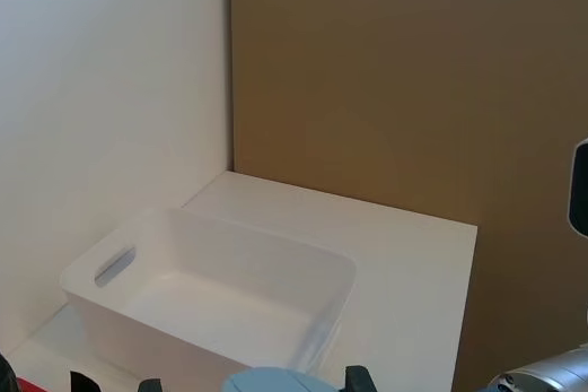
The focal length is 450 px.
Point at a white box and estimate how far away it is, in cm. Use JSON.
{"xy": [186, 298], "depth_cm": 62.6}
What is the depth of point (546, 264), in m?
0.729
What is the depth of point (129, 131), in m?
0.648
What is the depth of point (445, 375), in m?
0.513
